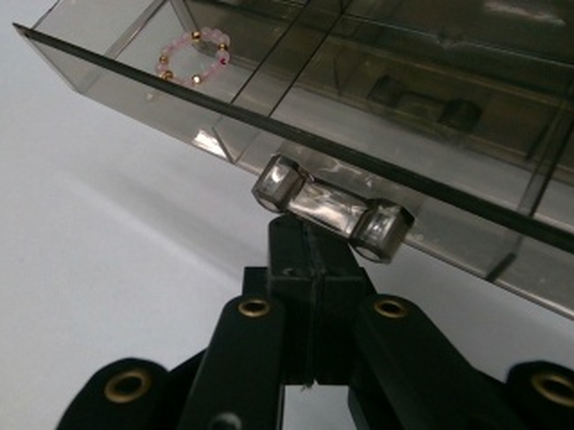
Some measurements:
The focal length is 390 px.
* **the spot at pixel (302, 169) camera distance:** 85 mm
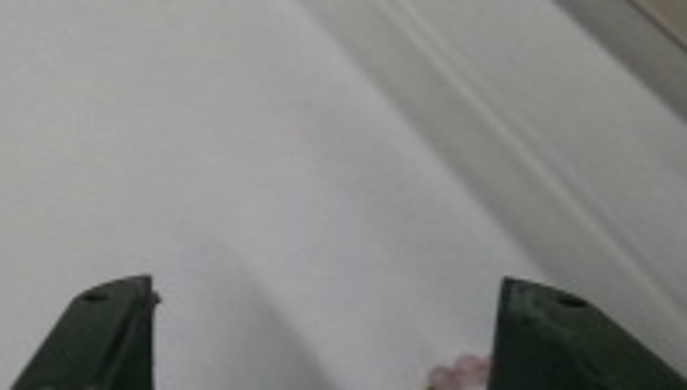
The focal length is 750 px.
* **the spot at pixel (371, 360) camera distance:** 125 mm
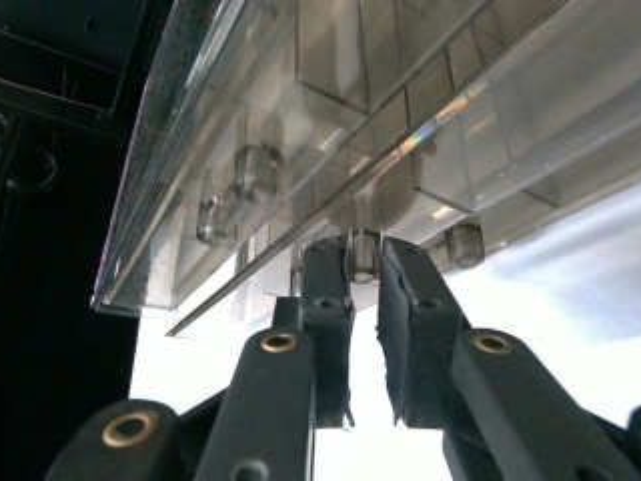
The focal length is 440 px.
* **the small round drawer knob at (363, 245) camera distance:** 97 mm
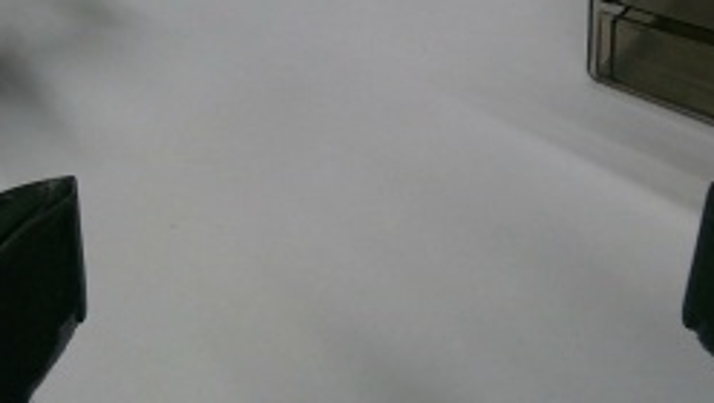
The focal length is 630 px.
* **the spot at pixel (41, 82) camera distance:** 365 mm
